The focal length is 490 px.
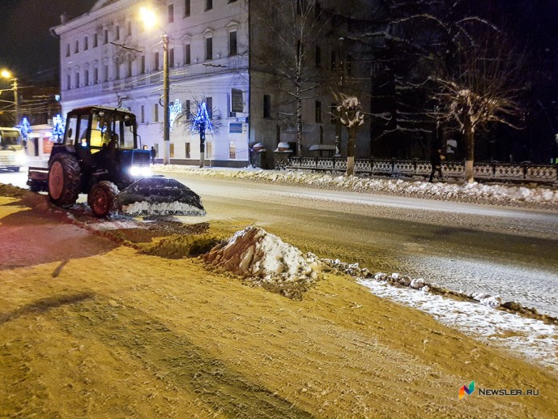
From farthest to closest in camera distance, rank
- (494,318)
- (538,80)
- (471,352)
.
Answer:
1. (538,80)
2. (494,318)
3. (471,352)

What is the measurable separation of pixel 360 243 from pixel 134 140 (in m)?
7.57

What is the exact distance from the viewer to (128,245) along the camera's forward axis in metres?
9.19

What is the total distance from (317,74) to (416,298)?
135ft

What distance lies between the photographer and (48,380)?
13.3ft

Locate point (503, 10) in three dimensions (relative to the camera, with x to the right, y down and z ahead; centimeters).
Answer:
(1526, -1350, 3314)

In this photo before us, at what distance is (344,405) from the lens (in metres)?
3.73

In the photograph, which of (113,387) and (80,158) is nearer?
(113,387)

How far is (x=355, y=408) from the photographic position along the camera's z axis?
370cm

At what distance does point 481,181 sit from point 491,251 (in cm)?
1622

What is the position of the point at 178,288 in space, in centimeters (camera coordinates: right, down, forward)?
(-135, 107, 654)

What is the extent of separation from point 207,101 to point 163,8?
11818mm

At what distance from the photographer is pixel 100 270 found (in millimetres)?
7443

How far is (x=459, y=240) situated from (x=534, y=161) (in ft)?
120

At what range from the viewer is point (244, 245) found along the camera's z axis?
24.5 ft

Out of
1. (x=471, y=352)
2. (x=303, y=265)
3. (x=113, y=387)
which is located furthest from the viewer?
(x=303, y=265)

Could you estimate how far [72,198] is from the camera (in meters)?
13.2

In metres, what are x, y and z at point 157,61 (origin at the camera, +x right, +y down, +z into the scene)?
(-12.24, -14.85, 49.05)

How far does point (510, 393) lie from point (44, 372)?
12.9 ft

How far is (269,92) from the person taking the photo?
137ft

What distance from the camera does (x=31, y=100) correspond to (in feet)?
260

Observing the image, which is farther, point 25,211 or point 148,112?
point 148,112
